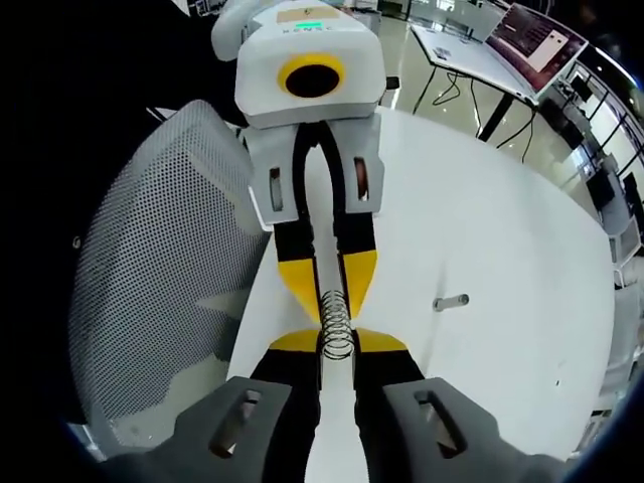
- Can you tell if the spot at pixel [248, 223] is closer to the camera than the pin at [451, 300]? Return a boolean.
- False
